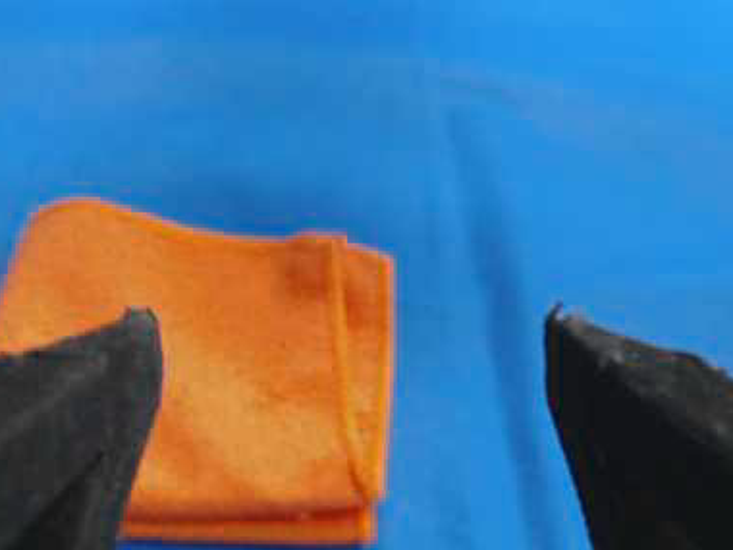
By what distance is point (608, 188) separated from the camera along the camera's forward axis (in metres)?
0.570

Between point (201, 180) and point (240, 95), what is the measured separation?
0.232 ft

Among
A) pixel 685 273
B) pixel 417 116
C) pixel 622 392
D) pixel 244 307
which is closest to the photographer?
pixel 622 392

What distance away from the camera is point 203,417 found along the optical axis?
1.378 ft

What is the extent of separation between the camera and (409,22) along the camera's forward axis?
66.9 cm

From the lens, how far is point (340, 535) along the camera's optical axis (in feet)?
1.321

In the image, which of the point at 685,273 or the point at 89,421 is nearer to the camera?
the point at 89,421

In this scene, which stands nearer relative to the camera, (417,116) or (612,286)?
(612,286)

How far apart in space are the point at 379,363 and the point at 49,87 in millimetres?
242

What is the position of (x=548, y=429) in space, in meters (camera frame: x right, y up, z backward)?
(0.068, -0.057, -0.456)

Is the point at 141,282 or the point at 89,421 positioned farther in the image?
the point at 141,282

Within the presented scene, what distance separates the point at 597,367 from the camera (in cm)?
13.8

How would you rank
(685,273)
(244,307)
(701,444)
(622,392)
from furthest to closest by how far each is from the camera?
(685,273) → (244,307) → (622,392) → (701,444)

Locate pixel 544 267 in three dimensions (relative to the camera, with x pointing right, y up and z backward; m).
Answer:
(0.076, 0.003, -0.525)

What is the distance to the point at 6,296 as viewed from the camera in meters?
0.456

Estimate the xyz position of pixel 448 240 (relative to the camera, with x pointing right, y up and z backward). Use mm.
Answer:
(35, 15, -533)

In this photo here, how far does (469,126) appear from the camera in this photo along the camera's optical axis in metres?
0.599

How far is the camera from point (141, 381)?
0.163 metres

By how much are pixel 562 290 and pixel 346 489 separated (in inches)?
6.26

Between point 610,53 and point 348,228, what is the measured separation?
210 mm

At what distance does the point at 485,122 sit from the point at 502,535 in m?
0.246

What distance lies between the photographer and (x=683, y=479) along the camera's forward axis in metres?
0.113
